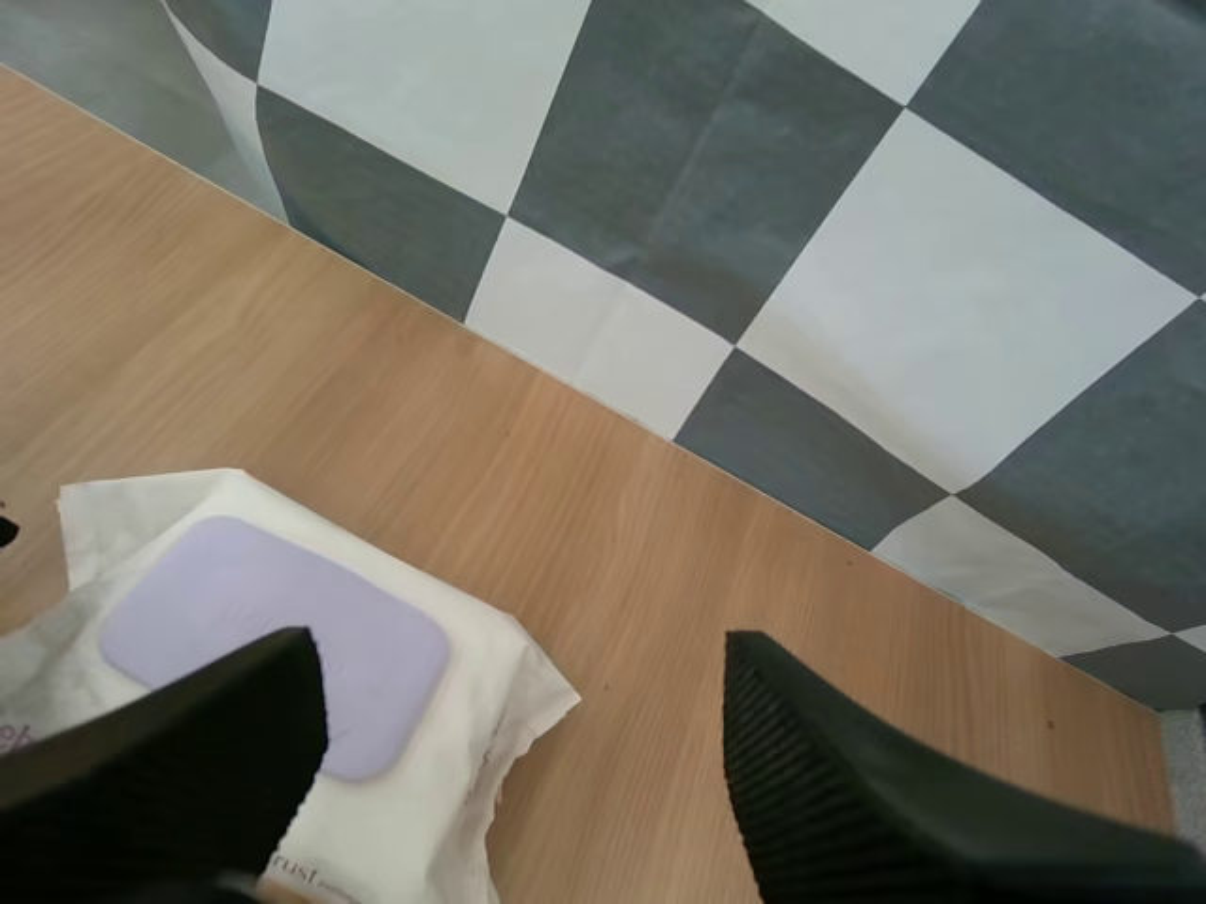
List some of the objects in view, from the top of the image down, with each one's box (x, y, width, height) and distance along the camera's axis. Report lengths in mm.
1. checkered sheet: [166, 0, 1040, 708]; 365 mm
2. white wet wipes pack: [0, 471, 579, 433]; 252 mm
3. small black object: [0, 629, 328, 275]; 82 mm
4. small black object: [724, 633, 482, 271]; 75 mm

